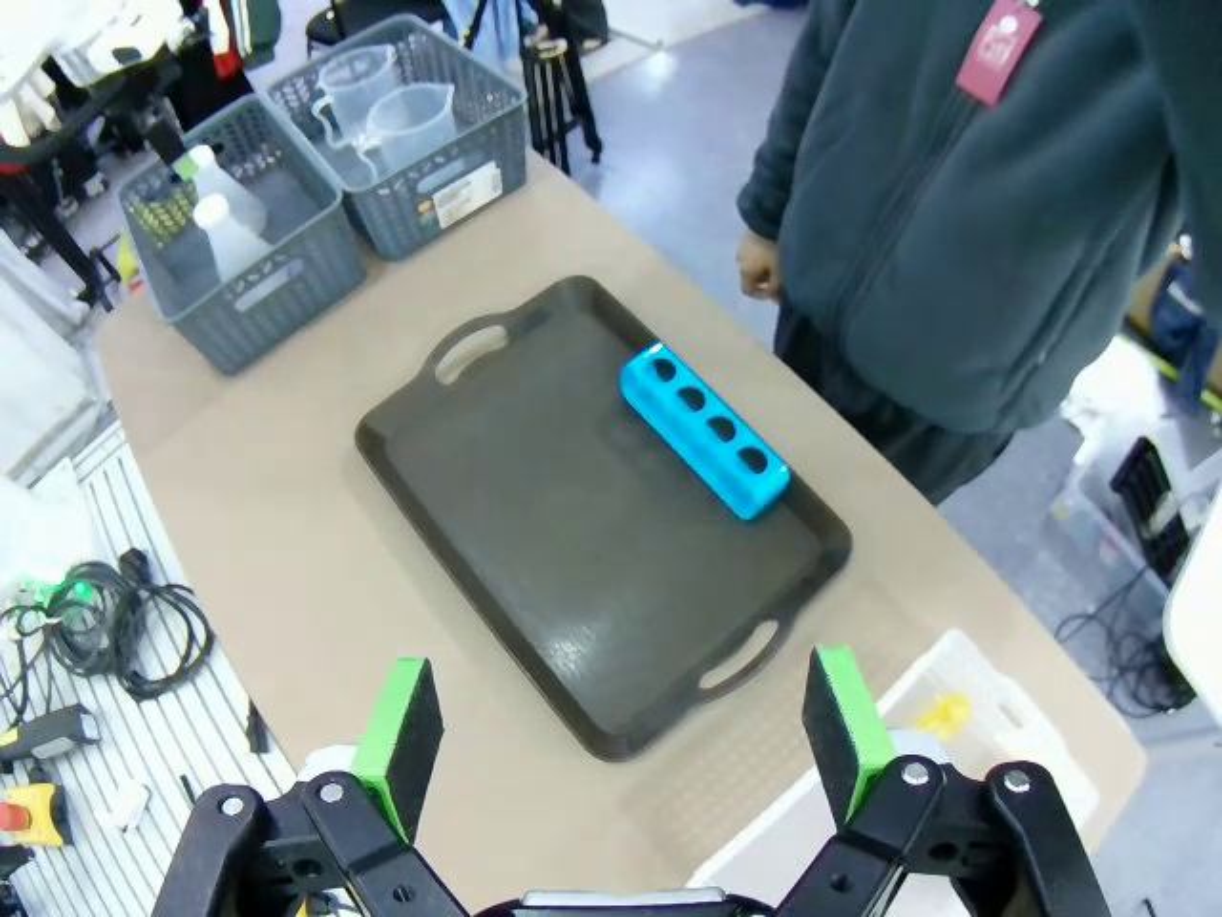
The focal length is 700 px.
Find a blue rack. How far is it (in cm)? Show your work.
Location: (701, 434)
Edge pixels: (632, 359), (775, 502)
Apparent size = √((775 − 632)² + (502 − 359)²) = 202 px
Real size ≈ 17.6 cm
Depth = focal length × real size ÷ apparent size = 700 × 17.6 ÷ 202 = 61.0 cm
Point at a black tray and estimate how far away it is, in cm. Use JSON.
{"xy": [556, 575], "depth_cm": 58.8}
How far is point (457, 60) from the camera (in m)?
0.73
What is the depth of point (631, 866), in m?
0.49
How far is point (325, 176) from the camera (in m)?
0.63
